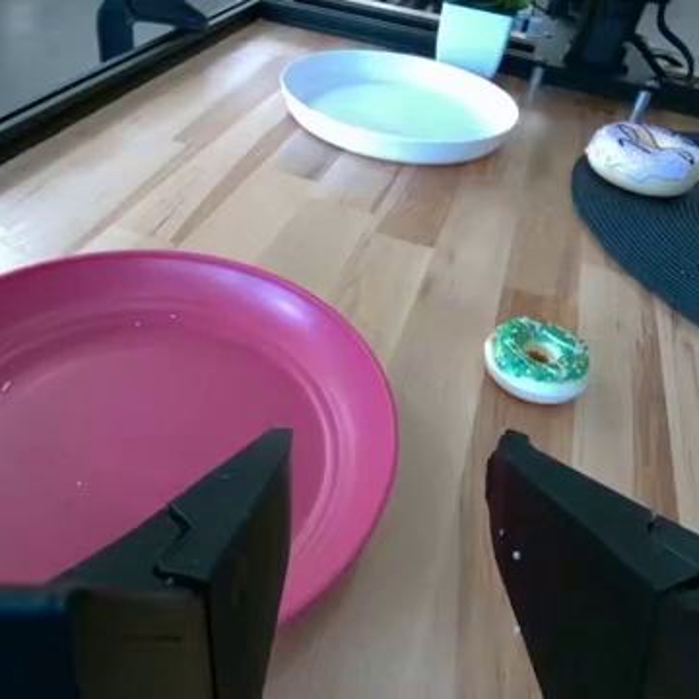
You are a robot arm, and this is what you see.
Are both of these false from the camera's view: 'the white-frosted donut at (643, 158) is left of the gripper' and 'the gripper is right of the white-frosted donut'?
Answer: Yes.
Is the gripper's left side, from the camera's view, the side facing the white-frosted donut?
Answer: No.
